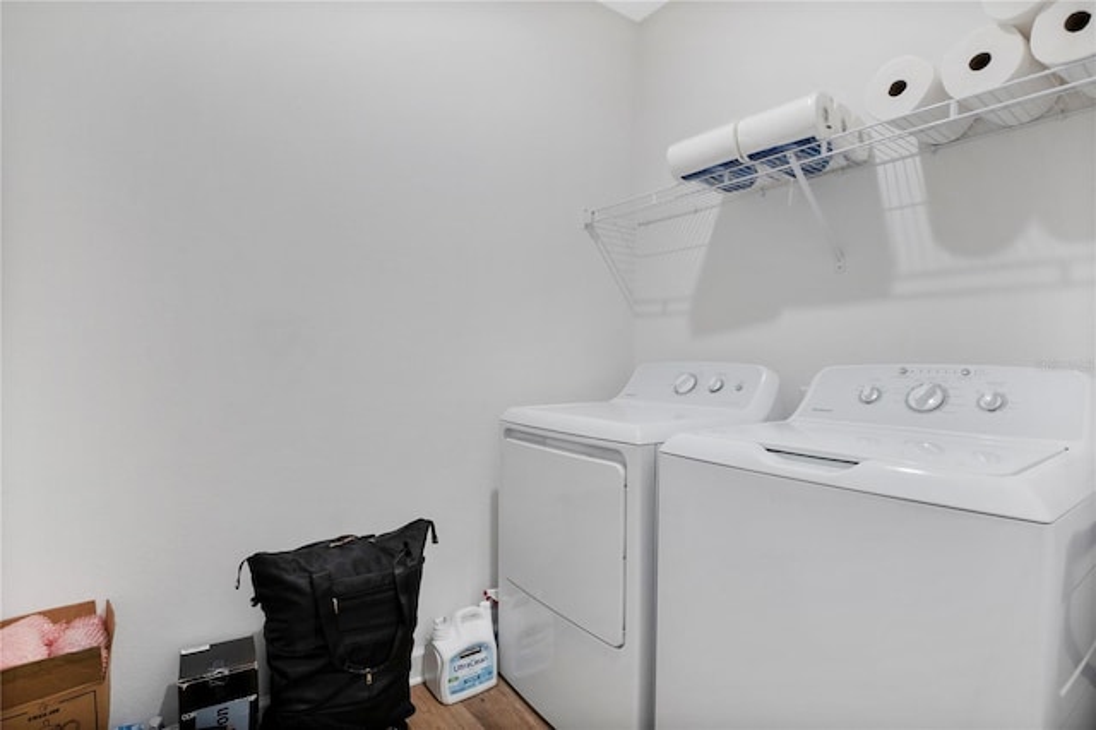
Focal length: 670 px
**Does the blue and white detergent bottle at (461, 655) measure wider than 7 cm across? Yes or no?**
Yes

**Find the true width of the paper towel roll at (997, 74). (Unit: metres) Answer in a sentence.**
In reality, the paper towel roll at (997, 74) is 0.147 m wide.

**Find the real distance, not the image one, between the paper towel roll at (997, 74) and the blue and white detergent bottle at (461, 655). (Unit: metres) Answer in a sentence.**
Measured point to point, the paper towel roll at (997, 74) and the blue and white detergent bottle at (461, 655) are 1.578 m apart.

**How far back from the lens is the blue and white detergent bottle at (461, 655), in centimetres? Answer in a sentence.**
The camera sees the blue and white detergent bottle at (461, 655) at a depth of 158.6 cm.

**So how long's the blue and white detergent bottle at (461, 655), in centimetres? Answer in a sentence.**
From one end to the other, the blue and white detergent bottle at (461, 655) is roughly 25.0 cm.

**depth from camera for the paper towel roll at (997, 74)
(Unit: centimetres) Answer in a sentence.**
In this image, the depth of the paper towel roll at (997, 74) is roughly 111.2 cm.

